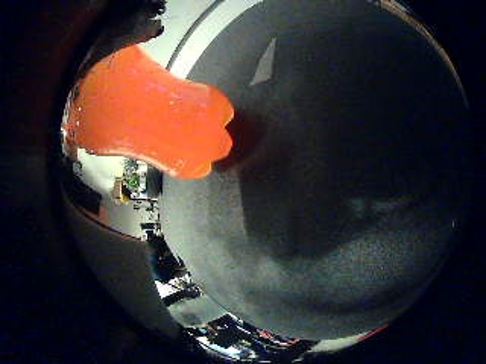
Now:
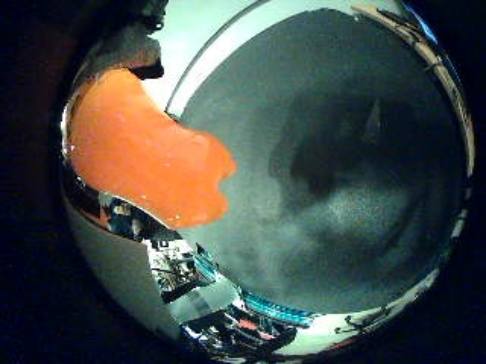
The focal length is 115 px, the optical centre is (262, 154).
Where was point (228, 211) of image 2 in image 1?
[179, 214]
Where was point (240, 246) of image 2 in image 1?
[190, 249]
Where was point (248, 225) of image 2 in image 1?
[188, 225]
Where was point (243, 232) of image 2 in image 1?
[188, 234]
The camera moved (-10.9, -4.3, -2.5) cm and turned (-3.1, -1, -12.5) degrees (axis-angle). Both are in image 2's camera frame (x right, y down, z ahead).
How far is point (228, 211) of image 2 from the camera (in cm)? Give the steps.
In image 1: (179, 214)
Lens distortion: too large to triangulate
Depth ≈ 20.6 cm
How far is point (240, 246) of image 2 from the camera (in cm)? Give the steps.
In image 1: (190, 249)
Lens distortion: too large to triangulate
Depth ≈ 17.0 cm
